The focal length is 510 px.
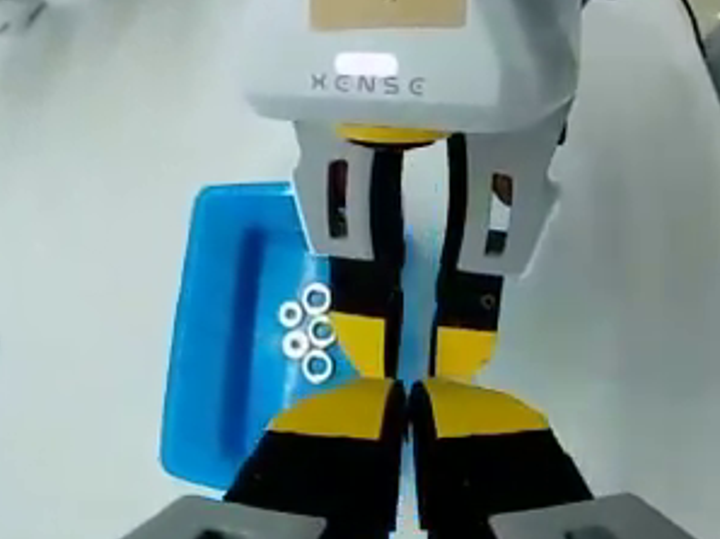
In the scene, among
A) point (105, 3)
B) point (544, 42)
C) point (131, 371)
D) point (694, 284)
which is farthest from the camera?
point (105, 3)

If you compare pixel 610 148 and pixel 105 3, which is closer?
pixel 610 148

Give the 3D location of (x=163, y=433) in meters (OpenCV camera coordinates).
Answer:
(-0.103, 0.091, 0.249)

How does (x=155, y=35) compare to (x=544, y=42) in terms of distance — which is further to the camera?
(x=155, y=35)

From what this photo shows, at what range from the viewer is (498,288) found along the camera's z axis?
16.5cm

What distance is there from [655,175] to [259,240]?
0.255m

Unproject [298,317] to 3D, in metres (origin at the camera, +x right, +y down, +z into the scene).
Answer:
(-0.037, 0.030, 0.304)

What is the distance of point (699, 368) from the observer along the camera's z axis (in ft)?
0.784

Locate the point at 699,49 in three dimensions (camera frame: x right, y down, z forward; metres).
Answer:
(0.250, -0.149, 0.289)

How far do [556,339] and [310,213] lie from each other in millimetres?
167

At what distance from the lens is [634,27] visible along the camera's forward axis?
30.7 centimetres

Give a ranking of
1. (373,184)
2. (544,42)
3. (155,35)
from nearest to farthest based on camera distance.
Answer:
1. (544,42)
2. (373,184)
3. (155,35)

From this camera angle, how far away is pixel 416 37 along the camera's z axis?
71 millimetres

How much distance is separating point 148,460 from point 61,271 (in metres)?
0.167

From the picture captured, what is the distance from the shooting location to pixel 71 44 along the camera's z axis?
1.509 feet

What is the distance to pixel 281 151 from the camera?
34.7cm

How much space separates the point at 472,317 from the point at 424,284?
4.90 inches

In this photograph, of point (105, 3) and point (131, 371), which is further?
point (105, 3)

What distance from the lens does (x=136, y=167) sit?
0.376 m

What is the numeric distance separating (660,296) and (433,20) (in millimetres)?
253

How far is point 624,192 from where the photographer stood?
0.279 metres

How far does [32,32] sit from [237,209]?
0.463 metres

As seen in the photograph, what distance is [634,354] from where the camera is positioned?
0.828 feet
